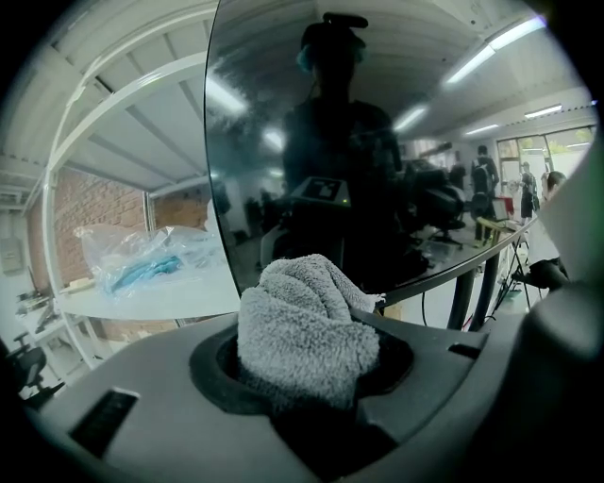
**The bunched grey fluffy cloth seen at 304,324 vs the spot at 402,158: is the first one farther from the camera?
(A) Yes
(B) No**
B

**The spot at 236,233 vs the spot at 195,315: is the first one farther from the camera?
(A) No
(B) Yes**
A

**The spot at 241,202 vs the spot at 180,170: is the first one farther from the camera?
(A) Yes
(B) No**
B

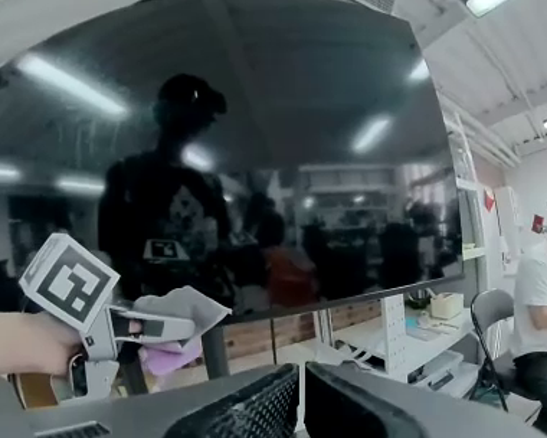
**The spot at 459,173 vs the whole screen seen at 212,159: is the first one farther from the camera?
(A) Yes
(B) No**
A

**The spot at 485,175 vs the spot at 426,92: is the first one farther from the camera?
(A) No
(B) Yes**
B

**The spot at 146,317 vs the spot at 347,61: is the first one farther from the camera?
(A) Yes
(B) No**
B

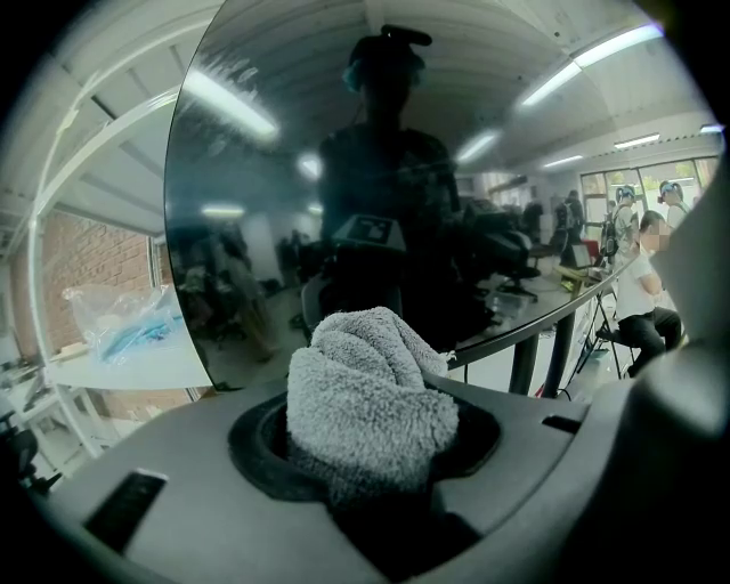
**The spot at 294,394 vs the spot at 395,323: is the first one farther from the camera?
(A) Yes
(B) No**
B

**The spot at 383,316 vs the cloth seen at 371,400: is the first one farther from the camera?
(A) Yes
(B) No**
A

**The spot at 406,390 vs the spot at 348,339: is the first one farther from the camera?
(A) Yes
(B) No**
B

